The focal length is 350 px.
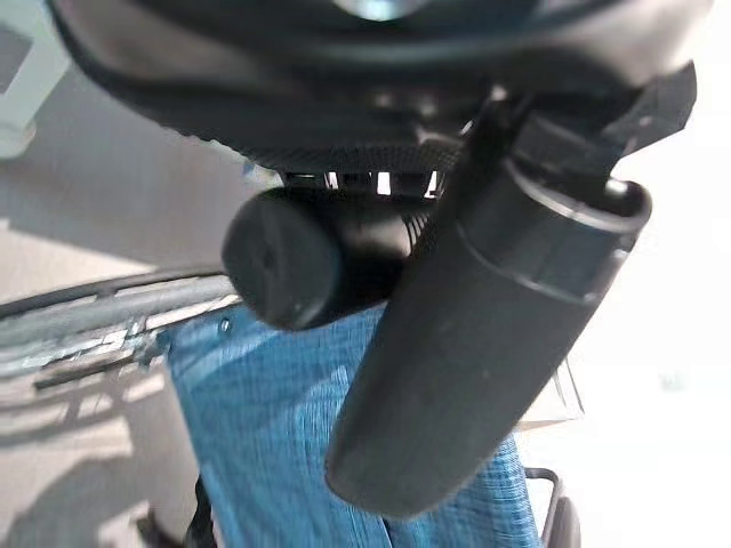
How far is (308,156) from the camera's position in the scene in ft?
0.21

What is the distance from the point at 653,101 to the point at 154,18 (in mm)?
70

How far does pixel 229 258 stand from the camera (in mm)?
84

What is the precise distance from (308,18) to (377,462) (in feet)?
0.22

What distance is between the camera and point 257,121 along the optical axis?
0.05 m

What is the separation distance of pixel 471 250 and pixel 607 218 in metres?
0.02

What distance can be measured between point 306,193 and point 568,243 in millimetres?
50

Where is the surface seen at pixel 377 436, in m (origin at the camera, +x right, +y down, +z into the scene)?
(-0.001, 0.026, 0.061)

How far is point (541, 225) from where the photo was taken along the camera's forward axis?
0.04 metres

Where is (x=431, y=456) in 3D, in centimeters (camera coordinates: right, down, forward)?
(0.8, 2.9, 5.9)

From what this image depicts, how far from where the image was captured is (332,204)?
0.236 feet

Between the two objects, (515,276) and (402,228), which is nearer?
(515,276)

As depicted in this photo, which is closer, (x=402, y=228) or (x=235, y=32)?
(x=235, y=32)

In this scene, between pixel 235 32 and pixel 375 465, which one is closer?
pixel 235 32

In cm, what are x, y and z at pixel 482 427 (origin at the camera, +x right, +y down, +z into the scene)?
(1.6, 2.3, 5.6)

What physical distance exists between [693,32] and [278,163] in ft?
0.23

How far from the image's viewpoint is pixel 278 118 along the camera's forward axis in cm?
4.9

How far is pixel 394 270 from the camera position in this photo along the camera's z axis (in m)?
0.08

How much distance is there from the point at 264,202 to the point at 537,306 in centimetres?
5.8

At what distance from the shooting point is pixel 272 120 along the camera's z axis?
1.95 inches

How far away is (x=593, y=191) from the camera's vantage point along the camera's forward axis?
0.157 feet
